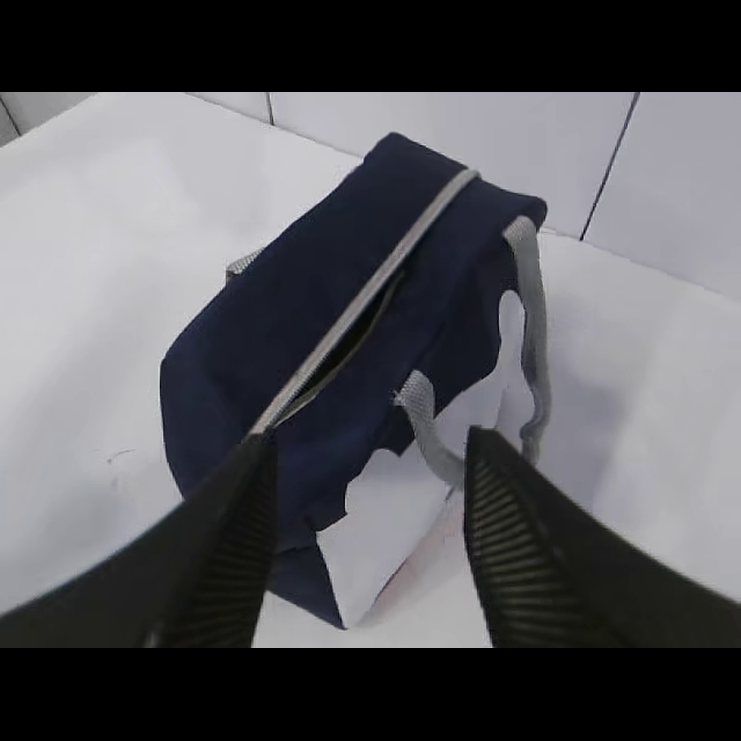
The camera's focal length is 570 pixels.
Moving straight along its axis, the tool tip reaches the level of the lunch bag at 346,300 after 12 cm.
